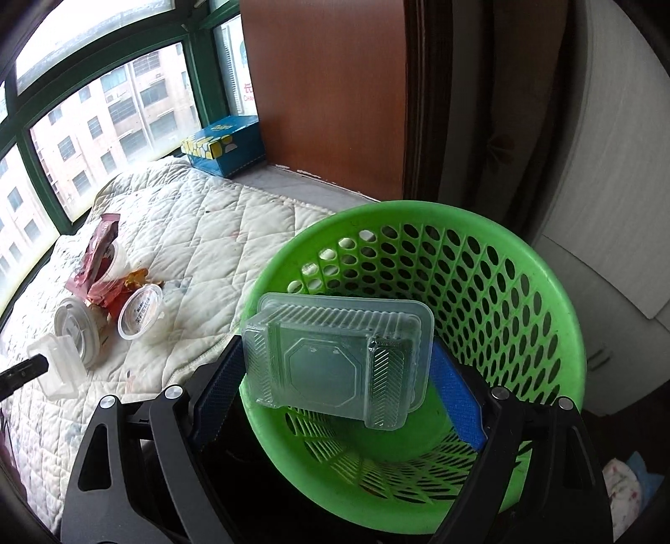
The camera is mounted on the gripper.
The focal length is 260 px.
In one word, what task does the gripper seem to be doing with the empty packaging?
Tidying

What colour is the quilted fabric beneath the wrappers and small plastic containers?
The quilted fabric is off-white.

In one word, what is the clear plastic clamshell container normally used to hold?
Food

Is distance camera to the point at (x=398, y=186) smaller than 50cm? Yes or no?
yes

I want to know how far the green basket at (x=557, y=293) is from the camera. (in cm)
Maybe 17cm.

